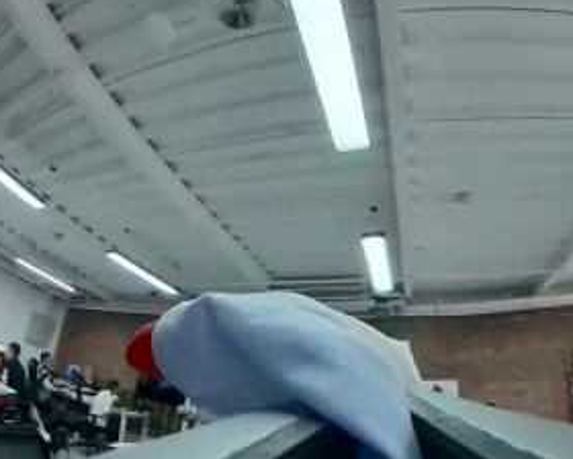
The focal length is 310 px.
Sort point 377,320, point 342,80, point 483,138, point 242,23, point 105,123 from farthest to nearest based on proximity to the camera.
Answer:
point 377,320 → point 105,123 → point 483,138 → point 342,80 → point 242,23

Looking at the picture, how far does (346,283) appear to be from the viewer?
410.7 cm

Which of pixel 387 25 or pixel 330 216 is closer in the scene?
pixel 387 25

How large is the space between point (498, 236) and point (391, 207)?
133.4 cm

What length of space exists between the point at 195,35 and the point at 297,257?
2745mm

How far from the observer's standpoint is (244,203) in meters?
3.100

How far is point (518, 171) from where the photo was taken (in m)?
1.993

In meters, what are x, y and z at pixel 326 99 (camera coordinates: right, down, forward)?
(0.175, -0.646, 1.471)

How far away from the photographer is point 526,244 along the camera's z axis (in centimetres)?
283.3

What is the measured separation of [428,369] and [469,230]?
227.4 cm

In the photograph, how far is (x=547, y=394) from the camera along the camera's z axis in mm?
2944

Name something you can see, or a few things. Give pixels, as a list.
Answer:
- blue clothing (301, 351)

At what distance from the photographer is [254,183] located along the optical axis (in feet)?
9.144

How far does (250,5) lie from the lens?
1158 millimetres

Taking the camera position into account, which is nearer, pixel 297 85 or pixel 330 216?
pixel 297 85

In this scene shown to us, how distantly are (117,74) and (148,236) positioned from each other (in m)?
2.339

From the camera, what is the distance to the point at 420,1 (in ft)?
4.099

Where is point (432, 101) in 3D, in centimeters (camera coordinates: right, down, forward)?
(88.4, -83.3, 172.1)
